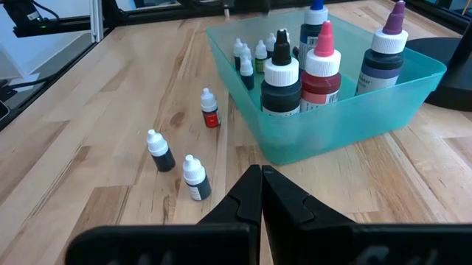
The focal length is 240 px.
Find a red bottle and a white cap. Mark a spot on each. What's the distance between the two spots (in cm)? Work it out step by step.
Red bottle: at (320, 74), depth ≈ 19.5 cm
White cap: at (194, 169), depth ≈ 19.6 cm
Gap in the image plane ≈ 12.8 cm
Depth gap = 19.6 − 19.5 = 0.1 cm
Total distance = √(gap in the image plane² + depth gap²) = √(12.8² + 0.1²) = 12.8 cm
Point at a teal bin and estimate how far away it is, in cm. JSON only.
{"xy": [297, 136], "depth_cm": 20.7}
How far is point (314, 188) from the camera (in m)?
0.215
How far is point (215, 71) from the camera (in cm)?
40.2
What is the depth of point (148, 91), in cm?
37.3
